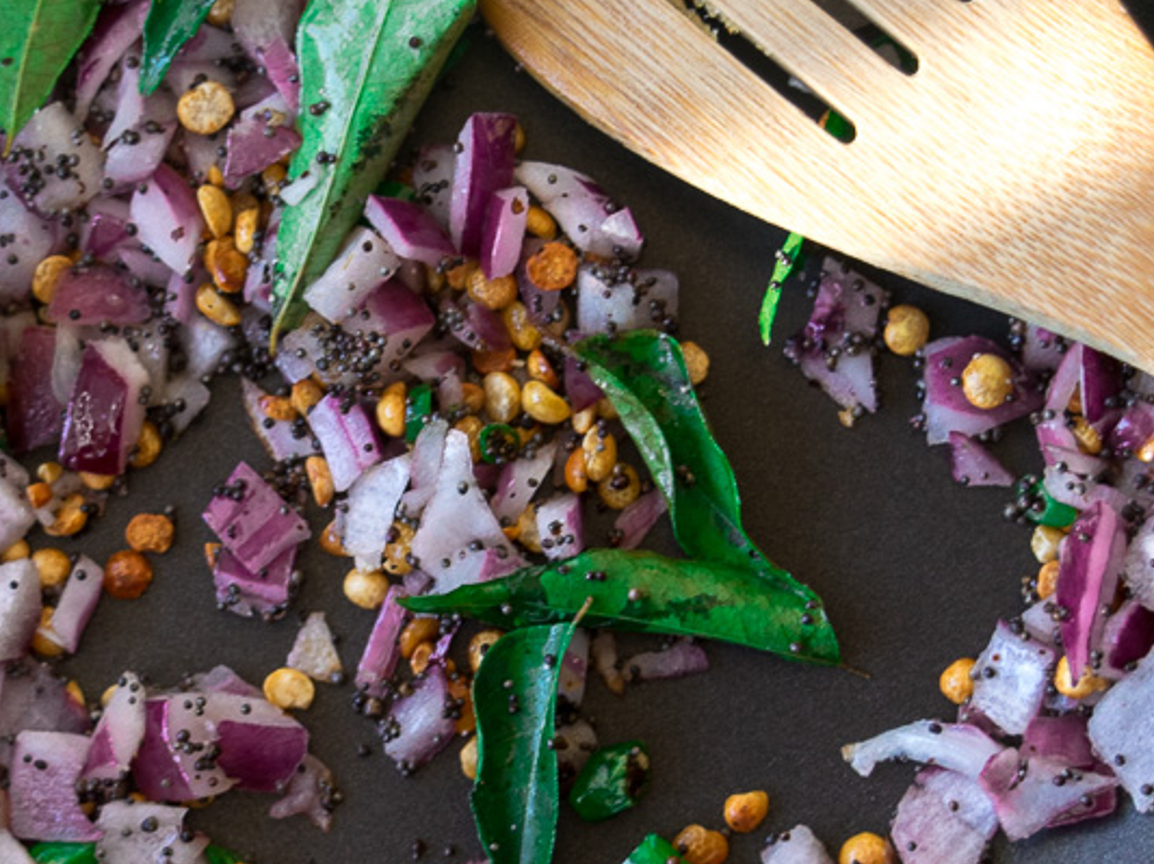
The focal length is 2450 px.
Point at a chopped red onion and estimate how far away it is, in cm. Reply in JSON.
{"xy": [1087, 581], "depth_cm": 25.9}
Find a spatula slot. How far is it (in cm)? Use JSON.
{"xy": [741, 48], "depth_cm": 26.6}
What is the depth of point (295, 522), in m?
0.267
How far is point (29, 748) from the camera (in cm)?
26.3
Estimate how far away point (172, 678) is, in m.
0.269
